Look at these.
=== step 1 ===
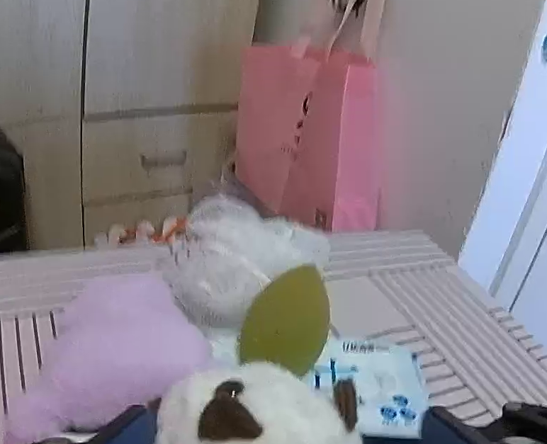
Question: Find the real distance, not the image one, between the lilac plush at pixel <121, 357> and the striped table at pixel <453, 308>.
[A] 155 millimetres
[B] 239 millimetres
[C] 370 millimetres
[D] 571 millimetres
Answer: [B]

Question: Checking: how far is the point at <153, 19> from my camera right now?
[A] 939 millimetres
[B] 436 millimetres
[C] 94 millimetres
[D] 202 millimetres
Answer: [A]

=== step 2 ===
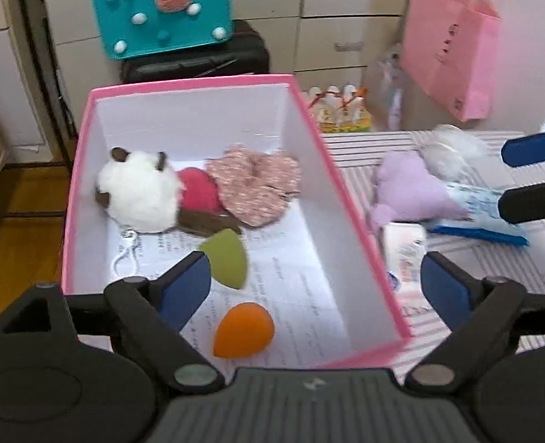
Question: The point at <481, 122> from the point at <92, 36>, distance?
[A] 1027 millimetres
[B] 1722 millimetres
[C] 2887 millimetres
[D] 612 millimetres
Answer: [A]

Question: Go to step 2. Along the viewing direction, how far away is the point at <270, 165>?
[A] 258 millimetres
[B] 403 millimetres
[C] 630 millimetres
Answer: [B]

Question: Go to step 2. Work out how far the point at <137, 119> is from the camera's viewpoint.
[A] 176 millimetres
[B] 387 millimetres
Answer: [B]

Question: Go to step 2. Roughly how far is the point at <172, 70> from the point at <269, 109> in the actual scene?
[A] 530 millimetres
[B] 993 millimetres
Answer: [A]

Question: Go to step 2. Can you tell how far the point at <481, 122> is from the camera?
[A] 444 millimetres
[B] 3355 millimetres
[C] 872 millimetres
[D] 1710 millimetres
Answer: [C]

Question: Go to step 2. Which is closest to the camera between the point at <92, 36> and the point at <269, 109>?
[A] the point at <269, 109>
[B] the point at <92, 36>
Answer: [A]

